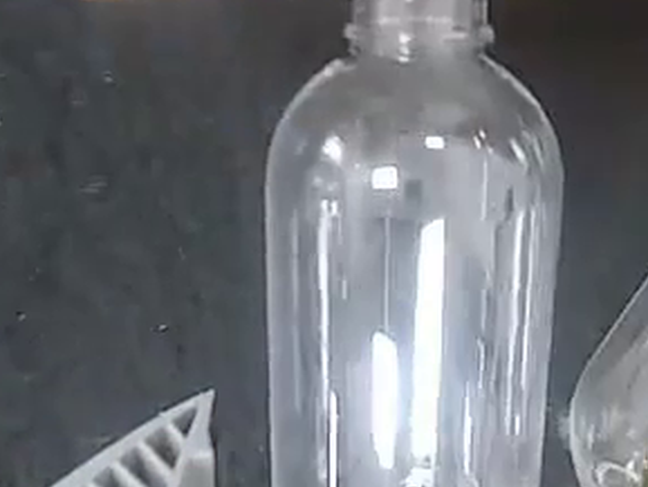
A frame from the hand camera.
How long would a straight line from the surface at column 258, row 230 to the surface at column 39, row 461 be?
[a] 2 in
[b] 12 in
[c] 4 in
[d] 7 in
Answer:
a
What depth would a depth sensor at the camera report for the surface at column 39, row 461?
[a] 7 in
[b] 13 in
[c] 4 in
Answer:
a
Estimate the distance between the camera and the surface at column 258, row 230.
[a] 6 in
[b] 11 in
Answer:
a
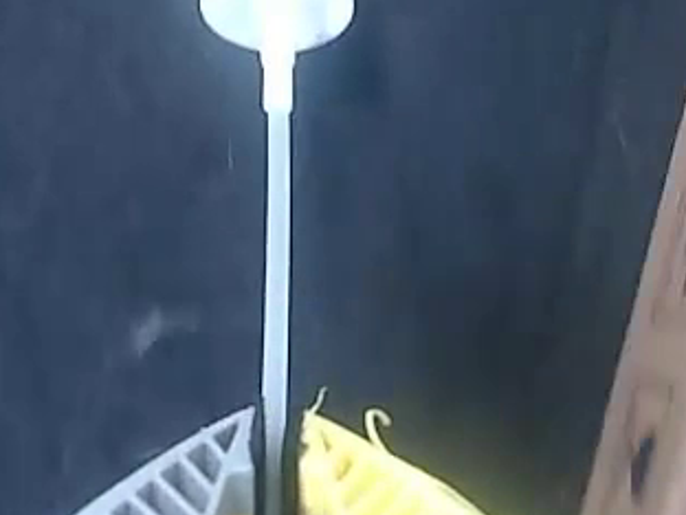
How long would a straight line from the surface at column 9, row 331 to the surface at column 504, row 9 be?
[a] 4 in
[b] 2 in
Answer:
a
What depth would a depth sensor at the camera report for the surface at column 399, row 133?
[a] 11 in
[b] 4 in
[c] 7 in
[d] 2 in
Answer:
c
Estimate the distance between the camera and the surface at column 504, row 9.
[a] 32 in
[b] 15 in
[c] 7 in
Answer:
c
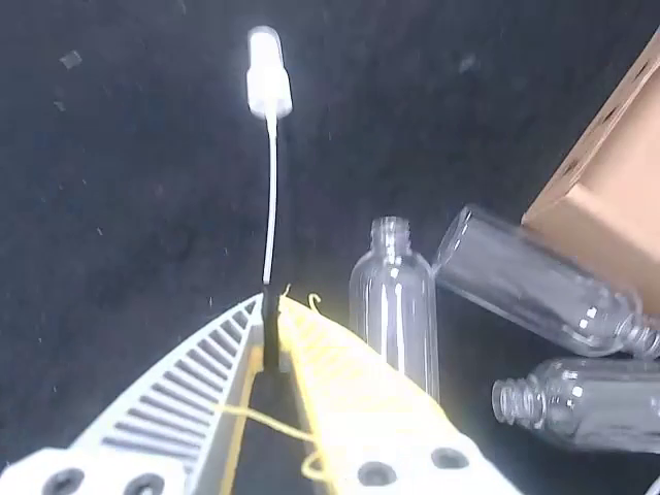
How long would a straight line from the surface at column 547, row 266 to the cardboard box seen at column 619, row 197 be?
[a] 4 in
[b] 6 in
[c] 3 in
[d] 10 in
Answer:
c
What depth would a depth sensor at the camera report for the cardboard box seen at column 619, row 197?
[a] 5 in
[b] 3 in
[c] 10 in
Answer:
c
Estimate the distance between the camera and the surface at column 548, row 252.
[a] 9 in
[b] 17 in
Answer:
a
